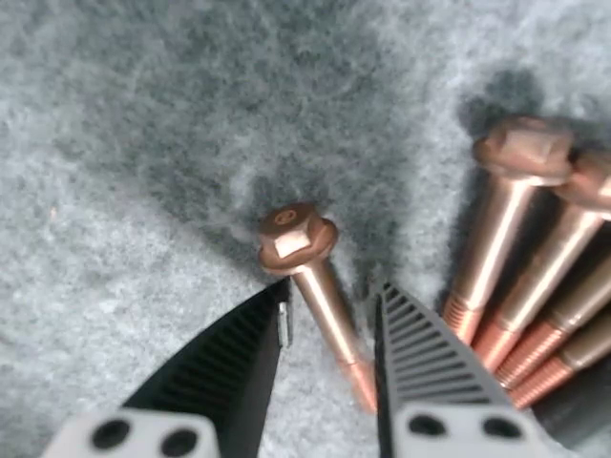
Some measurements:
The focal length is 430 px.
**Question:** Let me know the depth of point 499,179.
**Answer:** Its depth is about 9.5 centimetres.

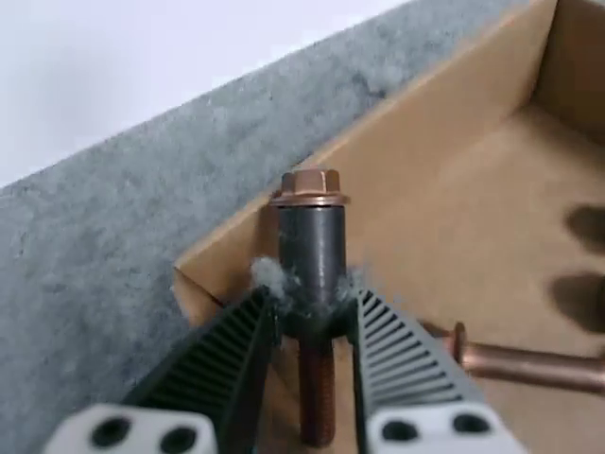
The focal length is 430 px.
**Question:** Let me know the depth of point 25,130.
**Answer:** Its depth is about 20.9 centimetres.

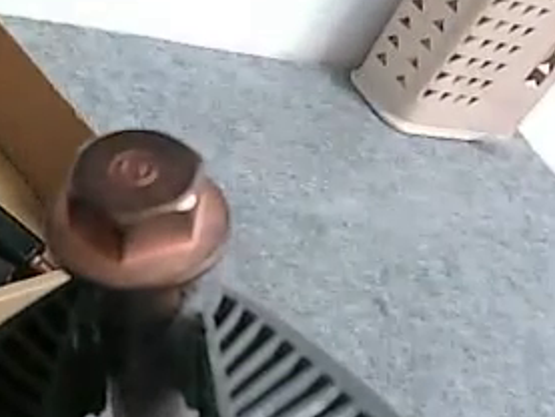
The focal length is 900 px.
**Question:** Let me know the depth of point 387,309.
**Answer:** Its depth is about 48.3 centimetres.

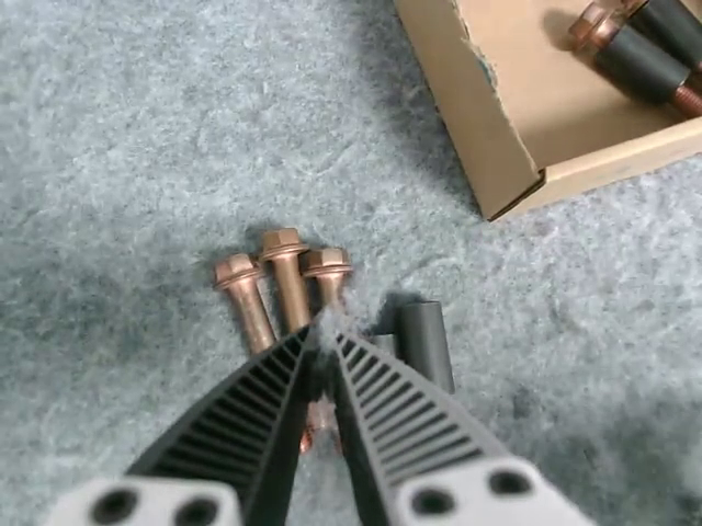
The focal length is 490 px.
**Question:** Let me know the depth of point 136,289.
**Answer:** Its depth is about 18.9 centimetres.

